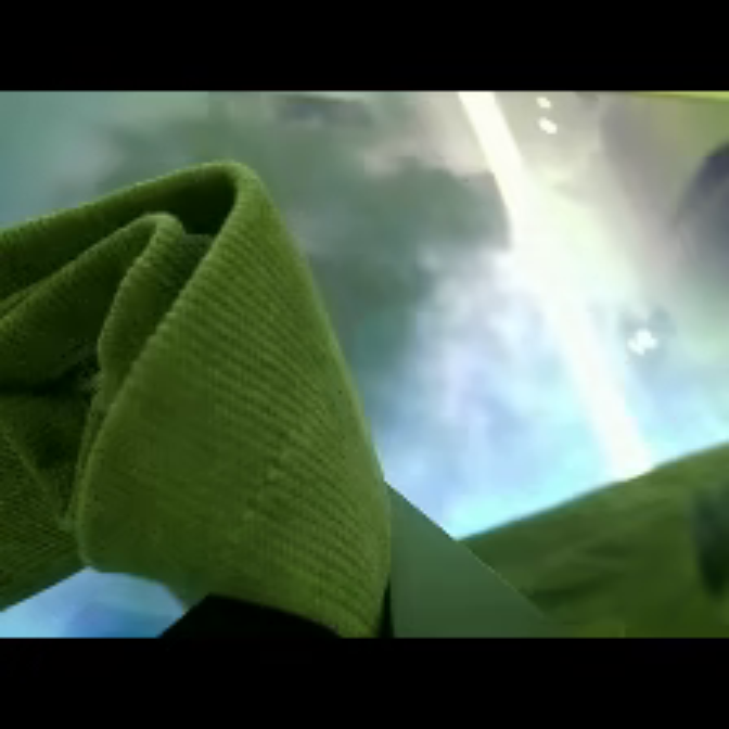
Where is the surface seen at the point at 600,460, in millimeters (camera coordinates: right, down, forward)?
(191, 61, 572)

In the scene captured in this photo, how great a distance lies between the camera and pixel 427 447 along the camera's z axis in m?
0.541

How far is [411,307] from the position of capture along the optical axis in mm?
596

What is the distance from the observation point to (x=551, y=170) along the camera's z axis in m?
0.716

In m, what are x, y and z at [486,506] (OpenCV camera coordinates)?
(0.099, 0.087, 0.528)

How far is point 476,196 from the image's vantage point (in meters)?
0.681

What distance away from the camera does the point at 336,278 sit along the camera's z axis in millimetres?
590

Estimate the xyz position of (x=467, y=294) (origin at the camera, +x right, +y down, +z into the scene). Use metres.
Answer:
(0.100, -0.065, 0.616)

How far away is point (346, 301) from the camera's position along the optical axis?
583mm

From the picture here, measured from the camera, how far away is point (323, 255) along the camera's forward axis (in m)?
0.597

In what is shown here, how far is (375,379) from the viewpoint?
21.91 inches

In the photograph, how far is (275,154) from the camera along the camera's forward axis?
0.634 metres
